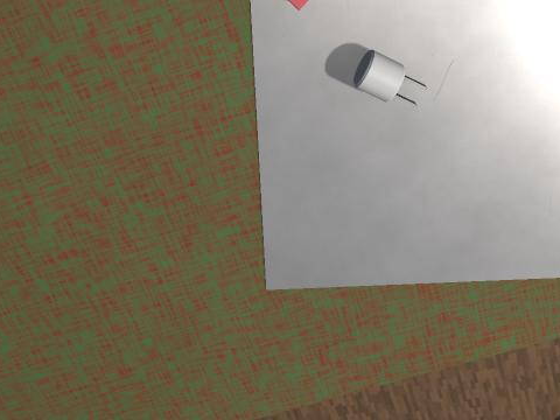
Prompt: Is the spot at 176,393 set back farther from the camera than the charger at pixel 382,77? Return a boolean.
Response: true

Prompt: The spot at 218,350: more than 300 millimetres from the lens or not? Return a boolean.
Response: true

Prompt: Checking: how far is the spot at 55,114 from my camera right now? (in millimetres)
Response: 478

